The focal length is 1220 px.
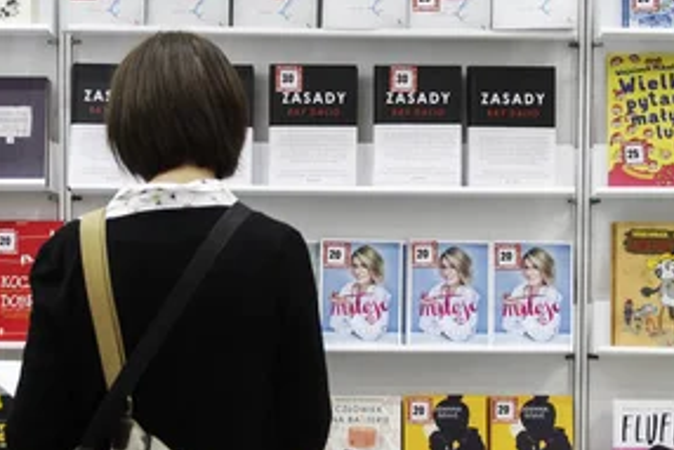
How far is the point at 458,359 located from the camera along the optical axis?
12.0 ft

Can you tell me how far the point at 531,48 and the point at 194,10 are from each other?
3.27ft

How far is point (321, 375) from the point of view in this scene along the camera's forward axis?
1.82m

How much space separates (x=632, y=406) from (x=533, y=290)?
45 centimetres

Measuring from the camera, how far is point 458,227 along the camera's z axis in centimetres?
367

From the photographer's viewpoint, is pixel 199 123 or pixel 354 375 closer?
pixel 199 123

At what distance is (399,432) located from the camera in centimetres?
356

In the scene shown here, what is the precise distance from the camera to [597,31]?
11.8ft

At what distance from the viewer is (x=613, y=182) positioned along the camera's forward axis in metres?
3.53

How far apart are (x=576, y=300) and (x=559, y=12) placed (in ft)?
2.75

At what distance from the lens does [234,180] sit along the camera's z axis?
3.56 m

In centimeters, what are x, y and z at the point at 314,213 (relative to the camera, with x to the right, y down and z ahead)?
(-7, -3, 367)

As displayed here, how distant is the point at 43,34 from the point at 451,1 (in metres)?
1.20

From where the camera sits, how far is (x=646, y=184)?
352 centimetres

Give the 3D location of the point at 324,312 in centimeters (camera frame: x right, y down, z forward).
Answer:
(-4, 26, 357)

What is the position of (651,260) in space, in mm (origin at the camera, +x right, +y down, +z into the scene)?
(920, 103, 3544)

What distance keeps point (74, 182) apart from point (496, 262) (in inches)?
48.8

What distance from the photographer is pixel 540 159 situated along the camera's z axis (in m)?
3.53

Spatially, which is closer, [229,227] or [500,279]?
[229,227]

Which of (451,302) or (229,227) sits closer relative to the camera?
(229,227)

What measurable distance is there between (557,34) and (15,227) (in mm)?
1671
